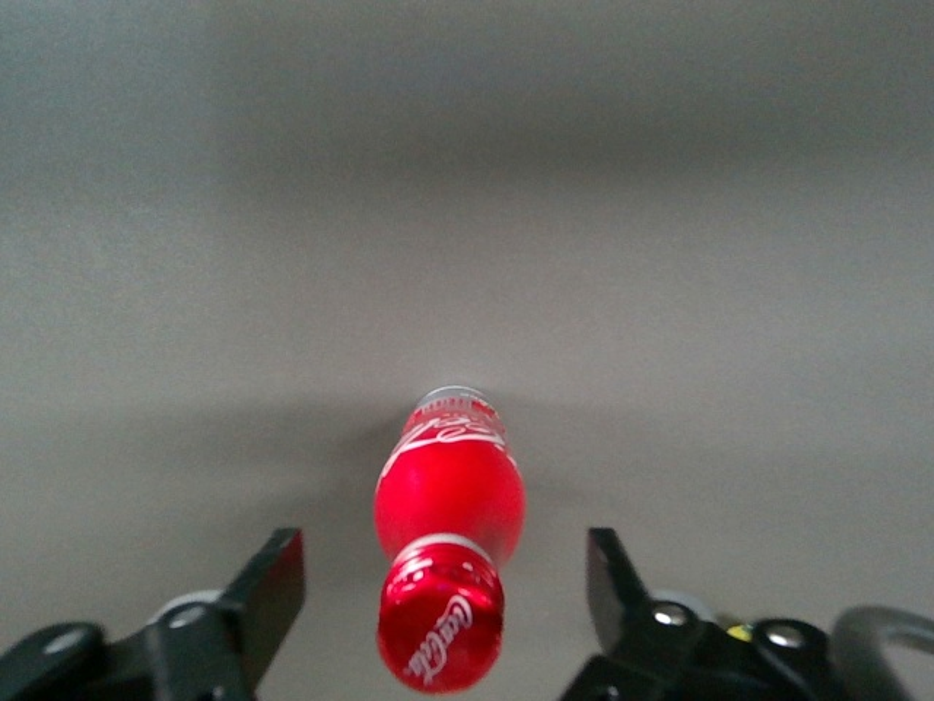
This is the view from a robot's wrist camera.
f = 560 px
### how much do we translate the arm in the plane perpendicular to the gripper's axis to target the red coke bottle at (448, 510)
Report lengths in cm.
0.3 centimeters right and 1.0 centimeters up

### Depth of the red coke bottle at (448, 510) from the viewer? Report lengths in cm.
15.2 centimeters

